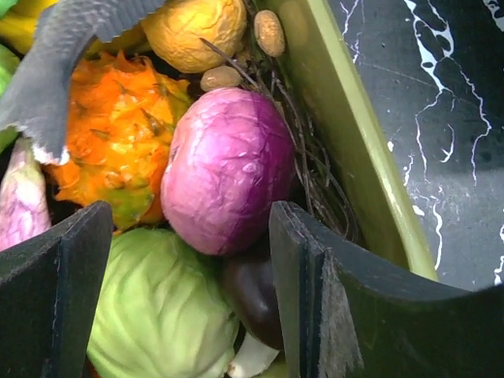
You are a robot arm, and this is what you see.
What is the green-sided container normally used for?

It is normally used for holding or carrying items.

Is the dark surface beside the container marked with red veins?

No, the veins on the dark surface are white.

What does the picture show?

A gripper's dark fingers reach over a green-sided container filled with colorful produce-like items, including a round purple one, a spiky orange one and a leafy green one, beside a black surface with white veins.

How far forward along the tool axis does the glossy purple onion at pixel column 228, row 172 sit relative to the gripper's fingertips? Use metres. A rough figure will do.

0.02

